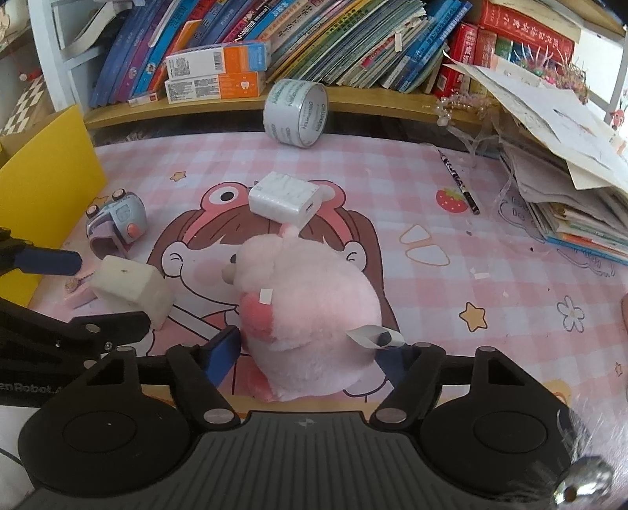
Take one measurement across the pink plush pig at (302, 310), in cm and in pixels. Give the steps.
Real size ≈ 5.8 cm
Edges: (242, 325), (375, 293)
Size in the image = √((375 − 242)² + (325 − 293)²) = 137 px
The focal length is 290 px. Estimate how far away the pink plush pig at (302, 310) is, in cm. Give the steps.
Distance from the camera = focal length × real size ÷ size in the image = 290 × 5.8 ÷ 137 = 12.3 cm
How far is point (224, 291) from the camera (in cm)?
21.1
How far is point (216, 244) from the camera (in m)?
0.241
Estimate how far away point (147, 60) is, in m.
0.349
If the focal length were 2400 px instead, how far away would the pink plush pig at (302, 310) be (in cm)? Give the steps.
Distance from the camera = focal length × real size ÷ size in the image = 2400 × 5.8 ÷ 137 = 101.6 cm
